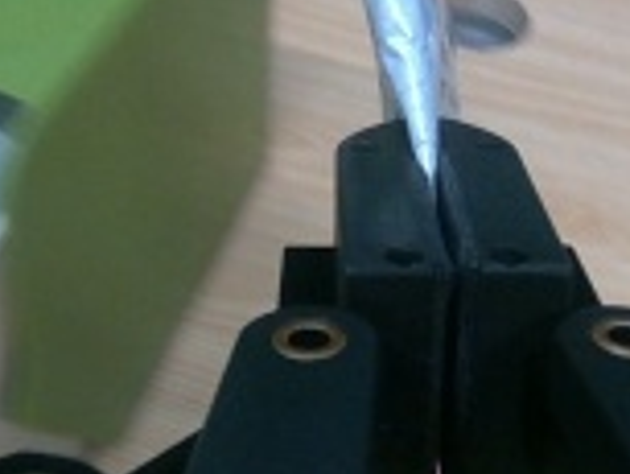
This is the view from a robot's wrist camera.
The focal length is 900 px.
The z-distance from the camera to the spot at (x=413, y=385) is 3 inches.
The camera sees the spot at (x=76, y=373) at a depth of 8 inches.
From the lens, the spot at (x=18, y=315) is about 7 inches away.
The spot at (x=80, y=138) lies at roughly 7 inches from the camera.
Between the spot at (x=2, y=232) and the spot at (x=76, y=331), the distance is 2 inches.
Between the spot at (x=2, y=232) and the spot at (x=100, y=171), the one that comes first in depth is the spot at (x=2, y=232).
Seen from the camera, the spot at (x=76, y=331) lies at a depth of 8 inches.
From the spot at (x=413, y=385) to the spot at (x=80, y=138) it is 4 inches.
